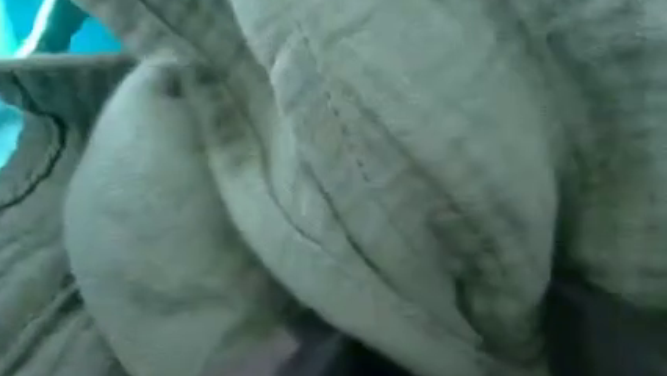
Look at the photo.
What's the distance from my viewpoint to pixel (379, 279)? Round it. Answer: 0.08 m
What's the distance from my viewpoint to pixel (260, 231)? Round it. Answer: 0.08 m
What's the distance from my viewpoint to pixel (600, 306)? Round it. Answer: 0.08 m
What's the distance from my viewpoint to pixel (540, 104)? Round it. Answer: 0.08 m
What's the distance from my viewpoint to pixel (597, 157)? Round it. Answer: 0.08 m
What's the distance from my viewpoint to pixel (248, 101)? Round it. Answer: 0.10 m
